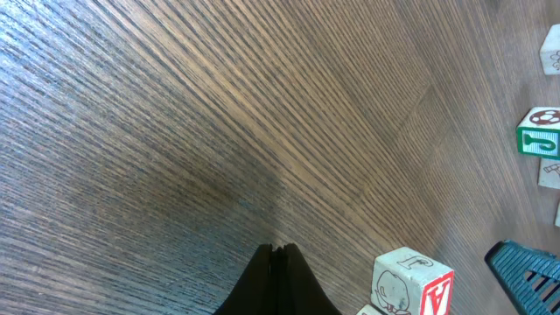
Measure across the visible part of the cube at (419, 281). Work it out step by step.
Real size ~ 4.1 cm
Edges: (373, 279), (452, 284)
Size in pixels = sqrt((452 - 373)**2 + (284 - 279)**2) = 79 px
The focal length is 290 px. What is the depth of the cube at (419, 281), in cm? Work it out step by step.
Distance = focal length * real size / size in pixels = 290 * 4.1 / 79 = 15.1 cm
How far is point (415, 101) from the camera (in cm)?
15.8
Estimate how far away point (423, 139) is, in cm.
16.8
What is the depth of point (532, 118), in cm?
23.3
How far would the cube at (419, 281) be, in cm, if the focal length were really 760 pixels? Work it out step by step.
Distance = focal length * real size / size in pixels = 760 * 4.1 / 79 = 39.4 cm
